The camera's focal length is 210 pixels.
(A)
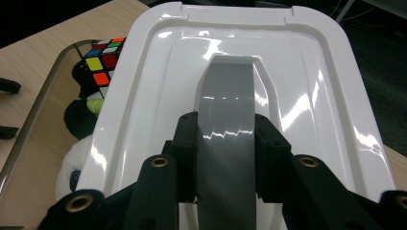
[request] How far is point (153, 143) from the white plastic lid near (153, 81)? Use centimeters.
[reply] Approximately 5.4 centimetres.
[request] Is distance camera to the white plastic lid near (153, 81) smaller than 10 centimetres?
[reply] No.
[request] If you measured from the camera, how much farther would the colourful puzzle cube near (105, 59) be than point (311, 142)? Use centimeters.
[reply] Approximately 10.7 centimetres.
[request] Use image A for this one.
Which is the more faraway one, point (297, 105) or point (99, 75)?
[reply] Point (99, 75).
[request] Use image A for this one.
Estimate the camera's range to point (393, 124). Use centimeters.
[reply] Approximately 121.6 centimetres.
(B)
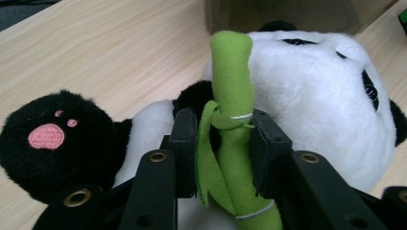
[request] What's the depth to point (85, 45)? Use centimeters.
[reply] Approximately 25.5 centimetres.
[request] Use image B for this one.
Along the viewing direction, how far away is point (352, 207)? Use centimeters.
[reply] Approximately 4.9 centimetres.
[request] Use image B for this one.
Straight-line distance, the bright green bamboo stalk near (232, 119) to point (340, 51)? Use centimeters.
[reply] Approximately 6.6 centimetres.
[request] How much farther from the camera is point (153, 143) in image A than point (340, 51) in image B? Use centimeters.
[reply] 3.6 centimetres.
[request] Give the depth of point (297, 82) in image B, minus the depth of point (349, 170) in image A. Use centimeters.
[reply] -2.3 centimetres.
